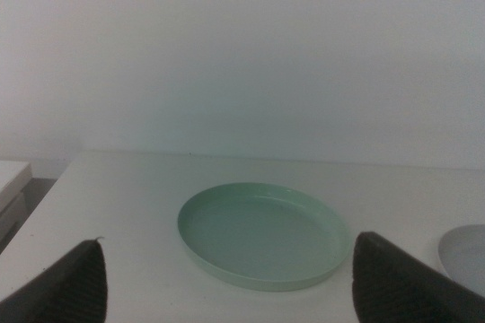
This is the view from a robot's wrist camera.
Is the grey bowl at <472, 256> closer to the left or right edge of the photo? right
To keep a napkin apart from the grey bowl at <472, 256>, which side of the photo, right or left, should it be placed on? left
